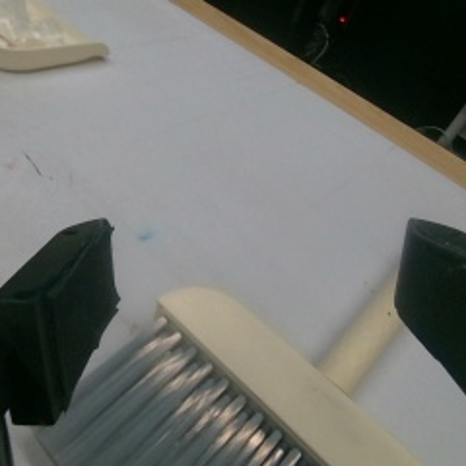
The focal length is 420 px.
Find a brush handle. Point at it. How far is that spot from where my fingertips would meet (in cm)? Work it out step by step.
Where the fingertips would meet: pixel (255, 257), depth ≈ 11.2 cm
Brush handle: pixel (344, 366), depth ≈ 21.5 cm
Forward = object depth − fingertip depth = 21.5 − 11.2 = 10.3 cm
Right of the fingertips ≈ 5.3 cm
Down from the fingertips ≈ 6.1 cm
Total distance = √(forward² + right² + down²) = √(10.3² + 5.3² + 6.1²) = 13.1 cm
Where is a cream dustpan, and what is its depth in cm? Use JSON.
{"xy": [24, 41], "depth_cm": 32.6}
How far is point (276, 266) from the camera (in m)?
0.252
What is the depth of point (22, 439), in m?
0.158
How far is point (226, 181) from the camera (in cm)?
29.6
